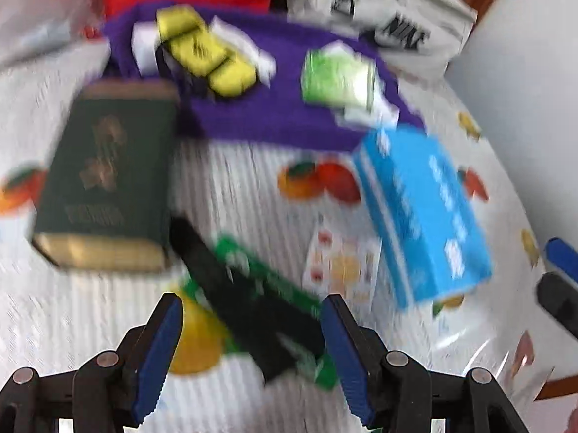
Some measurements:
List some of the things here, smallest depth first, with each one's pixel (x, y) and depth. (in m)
dark green book: [103, 203], 0.144 m
green rectangular package: [322, 372], 0.187 m
blue box: [435, 248], 0.194 m
small white patterned card: [346, 266], 0.232 m
yellow black package: [208, 65], 0.249 m
green rectangular package: [339, 80], 0.278 m

